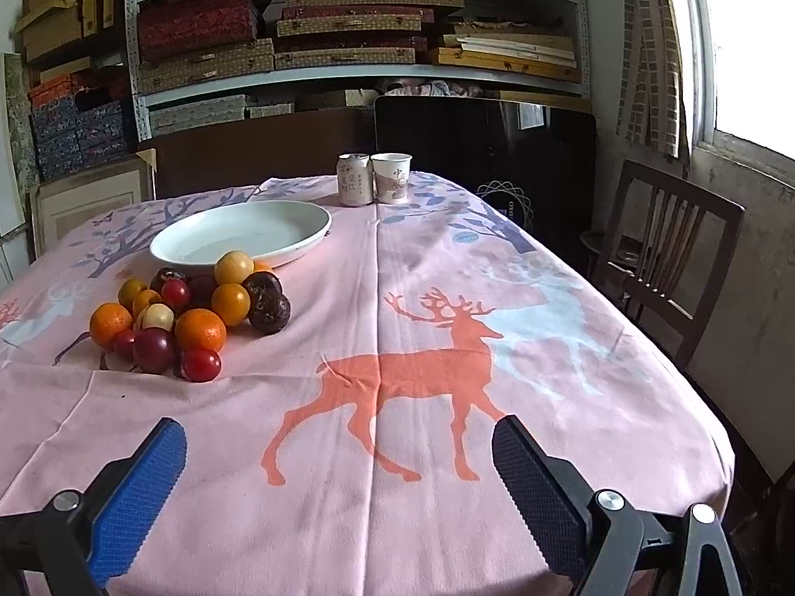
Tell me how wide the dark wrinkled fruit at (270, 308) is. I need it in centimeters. 3.8 cm.
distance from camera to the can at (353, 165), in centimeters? 63.7 cm.
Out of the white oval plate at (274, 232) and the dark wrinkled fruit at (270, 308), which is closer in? The dark wrinkled fruit.
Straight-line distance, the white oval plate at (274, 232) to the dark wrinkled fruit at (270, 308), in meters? 0.255 m.
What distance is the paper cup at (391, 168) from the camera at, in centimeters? 63.2 cm.
